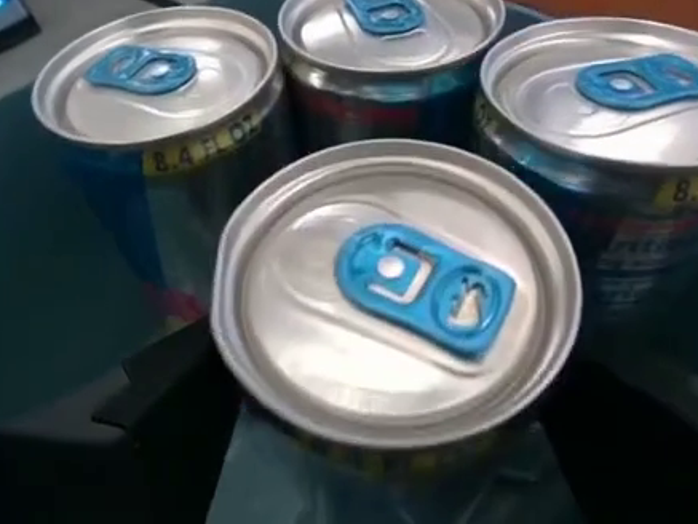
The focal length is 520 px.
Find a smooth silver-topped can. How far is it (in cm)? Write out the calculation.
Location: (390, 26)
Edge pixels: (284, 59), (485, 50)
Size in pixels = sqrt((485 - 284)**2 + (59 - 50)**2) = 201 px
Actual size ~ 4.4 cm
Depth = focal length * actual size / size in pixels = 520 * 4.4 / 201 = 11.4 cm
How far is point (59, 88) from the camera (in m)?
0.11
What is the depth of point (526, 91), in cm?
9.9
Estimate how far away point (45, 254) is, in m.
0.16
